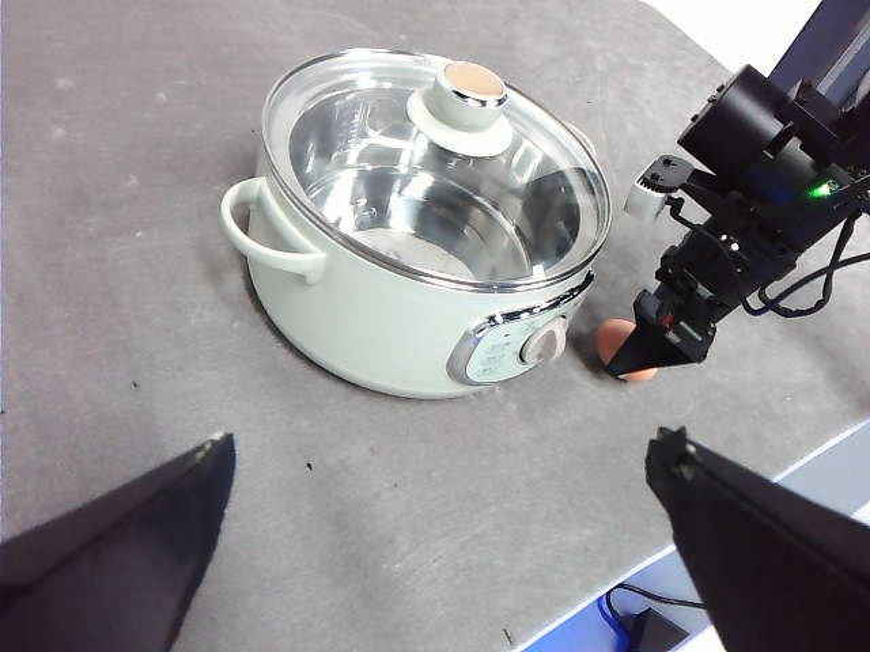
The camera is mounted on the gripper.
Prompt: Assuming the lens faces north, is the egg at 615,332 west or east of the lid?
Response: East.

Prompt: After a horizontal flip of the picture, which one should I tell a viewer is the leftmost, the lid or the egg at 615,332?
Response: The egg.

Prompt: Turn the image upside down: which of the lid or the egg at 615,332 would now appear higher?
Response: The egg.

